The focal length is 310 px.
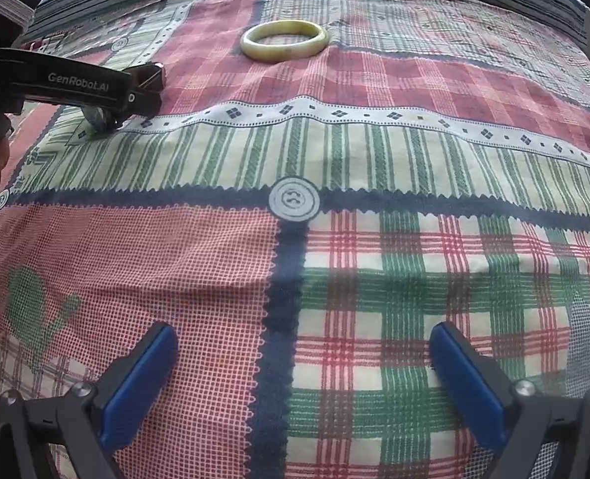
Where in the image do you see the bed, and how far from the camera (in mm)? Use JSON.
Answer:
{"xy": [357, 168], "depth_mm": 149}

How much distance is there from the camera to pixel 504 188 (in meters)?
0.140

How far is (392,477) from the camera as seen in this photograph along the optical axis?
3.11 inches

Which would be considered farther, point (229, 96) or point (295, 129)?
point (229, 96)

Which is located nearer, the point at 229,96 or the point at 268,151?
the point at 268,151

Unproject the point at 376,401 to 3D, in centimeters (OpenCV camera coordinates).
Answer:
(2.8, 5.8, 9.5)

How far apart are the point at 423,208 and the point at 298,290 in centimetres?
7.1

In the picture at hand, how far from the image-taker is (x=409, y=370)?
3.95 inches

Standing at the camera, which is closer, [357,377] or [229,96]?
[357,377]

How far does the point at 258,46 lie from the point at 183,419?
0.254m

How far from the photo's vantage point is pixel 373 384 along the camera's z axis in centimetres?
9.9

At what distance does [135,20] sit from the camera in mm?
319

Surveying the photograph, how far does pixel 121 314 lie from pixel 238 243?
0.063 meters

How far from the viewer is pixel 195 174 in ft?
0.504

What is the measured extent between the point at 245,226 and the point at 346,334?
6.4 centimetres

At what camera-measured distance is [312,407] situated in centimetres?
9.5

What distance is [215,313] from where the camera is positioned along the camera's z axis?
4.58 inches

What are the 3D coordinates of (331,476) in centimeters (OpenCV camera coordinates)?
(1.2, 8.2, 8.2)
